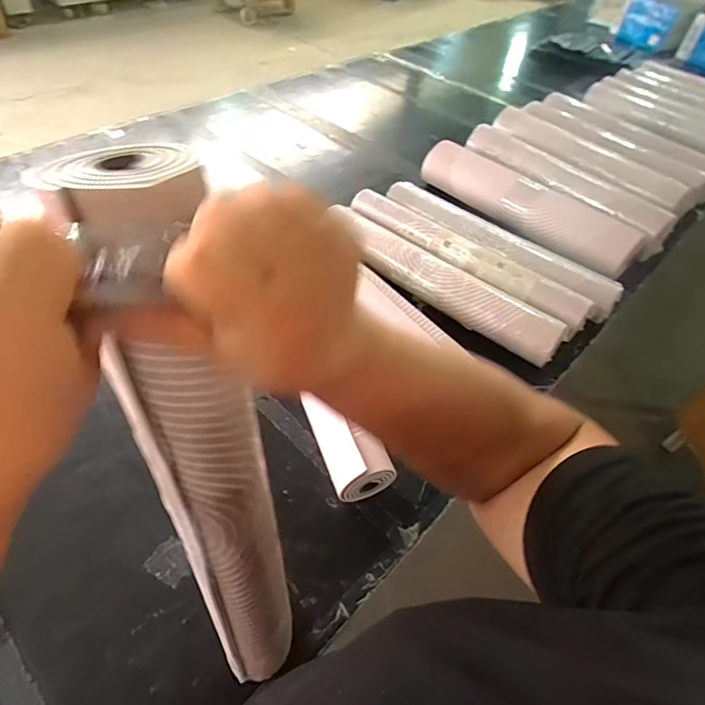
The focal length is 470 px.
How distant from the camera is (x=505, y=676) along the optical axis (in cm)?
22.0

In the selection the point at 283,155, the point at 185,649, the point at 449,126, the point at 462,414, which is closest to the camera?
the point at 462,414

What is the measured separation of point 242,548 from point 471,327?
0.60 metres

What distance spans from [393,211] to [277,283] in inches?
32.00

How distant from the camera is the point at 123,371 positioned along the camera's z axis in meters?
0.24

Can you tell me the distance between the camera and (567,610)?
0.24 metres

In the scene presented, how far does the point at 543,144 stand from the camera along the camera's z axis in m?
1.35

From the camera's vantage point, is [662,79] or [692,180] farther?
[662,79]

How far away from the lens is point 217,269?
6.92 inches

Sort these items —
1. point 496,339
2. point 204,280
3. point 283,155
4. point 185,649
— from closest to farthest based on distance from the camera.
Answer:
point 204,280
point 185,649
point 496,339
point 283,155

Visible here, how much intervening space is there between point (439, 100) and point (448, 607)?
5.937ft

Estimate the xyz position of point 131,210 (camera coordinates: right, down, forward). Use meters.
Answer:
(-0.092, -0.059, 0.196)

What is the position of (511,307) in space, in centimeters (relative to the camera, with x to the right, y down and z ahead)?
(26.8, -7.6, 79.1)

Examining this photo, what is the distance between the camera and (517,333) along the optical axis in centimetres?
78.0

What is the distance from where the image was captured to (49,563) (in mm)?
532

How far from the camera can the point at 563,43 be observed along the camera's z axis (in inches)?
89.57

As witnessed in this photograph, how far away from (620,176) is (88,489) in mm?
1266

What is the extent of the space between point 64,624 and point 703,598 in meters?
0.58

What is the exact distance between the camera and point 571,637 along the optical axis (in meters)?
0.22

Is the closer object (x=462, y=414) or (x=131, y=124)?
(x=462, y=414)

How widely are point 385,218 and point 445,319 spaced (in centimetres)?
24.4

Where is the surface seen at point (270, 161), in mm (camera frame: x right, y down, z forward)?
(-215, -503, 1239)

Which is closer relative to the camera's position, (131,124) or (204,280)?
(204,280)
